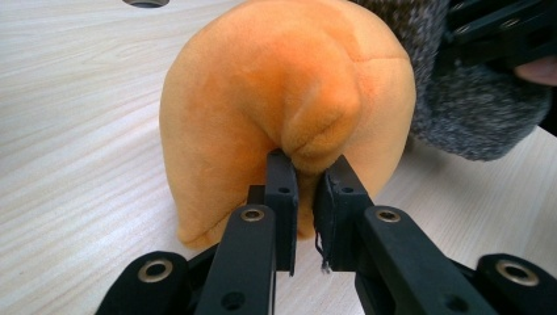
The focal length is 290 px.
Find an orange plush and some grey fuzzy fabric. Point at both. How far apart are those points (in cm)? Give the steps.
Orange plush: at (290, 76), depth: about 8.4 cm
Grey fuzzy fabric: at (480, 108), depth: about 16.2 cm
Gap across the image: about 11.2 cm
Depth gap = 16.2 - 8.4 = 7.8 cm
Total distance = sqrt(gap across the image^2 + depth gap^2) = sqrt(11.2^2 + 7.8^2) = 13.6 cm
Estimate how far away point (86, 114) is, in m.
0.195
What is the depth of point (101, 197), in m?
0.163
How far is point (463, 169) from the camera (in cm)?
24.5
